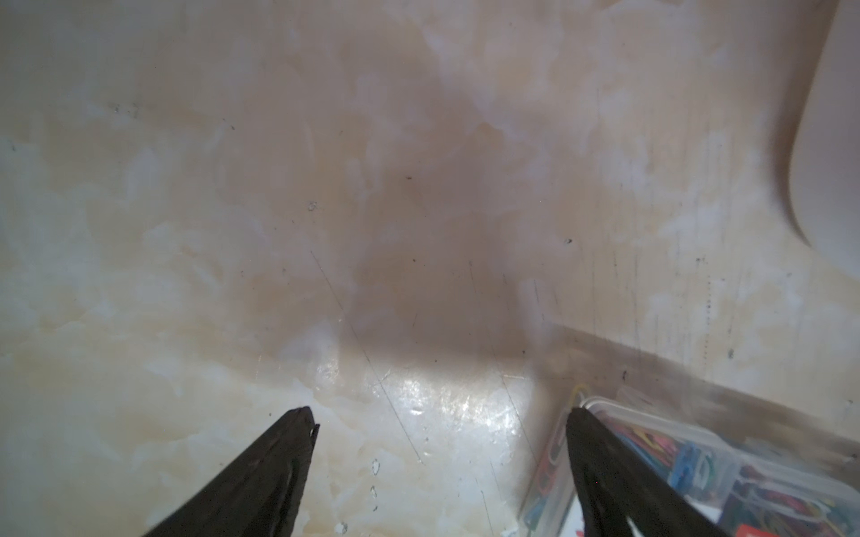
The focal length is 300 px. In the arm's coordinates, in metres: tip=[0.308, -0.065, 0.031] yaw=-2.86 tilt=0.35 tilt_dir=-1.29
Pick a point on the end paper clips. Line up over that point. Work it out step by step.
End paper clips: at (707, 465)
Going straight down, the gripper lands at: (432, 392)
Error right in the image: about 0.086 m
Error up in the image: about -0.011 m
Image right, in the arm's axes = (cos(yaw), sin(yaw)) = (cos(-2.86), sin(-2.86)) = (-0.961, -0.278)
Image up, in the arm's axes = (-sin(yaw), cos(yaw)) = (0.278, -0.961)
Move = error right * image right + error up * image up = 0.086 * (-0.961, -0.278) + (-0.011) * (0.278, -0.961) = (-0.086, -0.013) m
New position = tip + move = (0.308, -0.065) + (-0.086, -0.013) = (0.222, -0.078) m
Distance to move = sqrt((-0.086)^2 + (-0.013)^2) = 0.087 m
Lined up to begin with (within 0.02 m)? 0.087 >= 0.02, so no
